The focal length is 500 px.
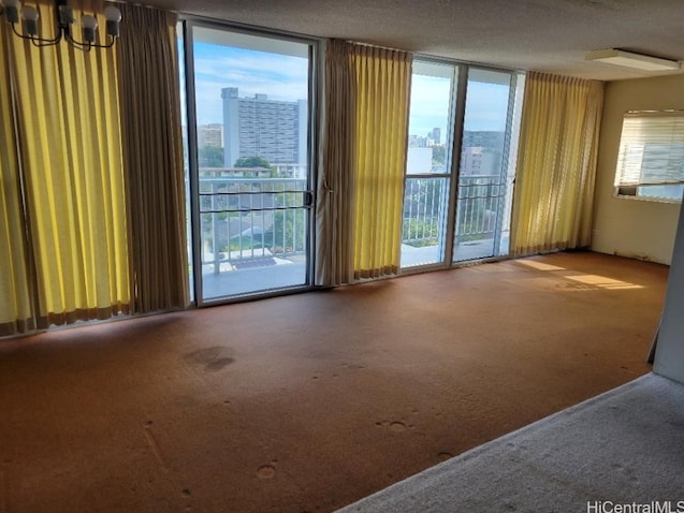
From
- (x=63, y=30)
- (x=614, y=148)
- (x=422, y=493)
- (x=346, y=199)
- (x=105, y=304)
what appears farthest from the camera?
(x=614, y=148)

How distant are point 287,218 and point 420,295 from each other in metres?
1.60

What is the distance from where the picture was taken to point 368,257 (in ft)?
17.2

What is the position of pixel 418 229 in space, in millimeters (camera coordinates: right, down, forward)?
(910, -327, 6011)

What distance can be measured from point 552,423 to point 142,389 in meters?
2.29

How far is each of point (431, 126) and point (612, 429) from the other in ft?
12.5

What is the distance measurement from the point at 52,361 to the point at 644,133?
6.86 meters

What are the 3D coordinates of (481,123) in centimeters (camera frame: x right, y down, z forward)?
(167, -159, 602)

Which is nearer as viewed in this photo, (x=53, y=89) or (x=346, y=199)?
(x=53, y=89)

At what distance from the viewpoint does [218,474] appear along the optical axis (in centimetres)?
221

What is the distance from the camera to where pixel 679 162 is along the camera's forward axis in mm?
6086

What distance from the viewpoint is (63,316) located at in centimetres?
369

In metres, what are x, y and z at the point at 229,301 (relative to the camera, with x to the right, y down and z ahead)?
(-1.01, 0.40, 4.49)

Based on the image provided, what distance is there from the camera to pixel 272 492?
211 centimetres

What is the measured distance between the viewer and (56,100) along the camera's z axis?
3.38 meters

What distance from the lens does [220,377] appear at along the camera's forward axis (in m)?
3.09

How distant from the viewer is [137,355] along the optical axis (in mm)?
3367

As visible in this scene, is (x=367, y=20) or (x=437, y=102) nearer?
(x=367, y=20)

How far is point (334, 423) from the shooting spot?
8.64ft

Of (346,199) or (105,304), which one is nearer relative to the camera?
(105,304)

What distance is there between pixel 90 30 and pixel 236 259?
8.80 feet

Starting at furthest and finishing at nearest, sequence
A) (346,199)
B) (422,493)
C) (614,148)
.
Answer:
1. (614,148)
2. (346,199)
3. (422,493)

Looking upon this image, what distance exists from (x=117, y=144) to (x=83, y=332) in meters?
1.41
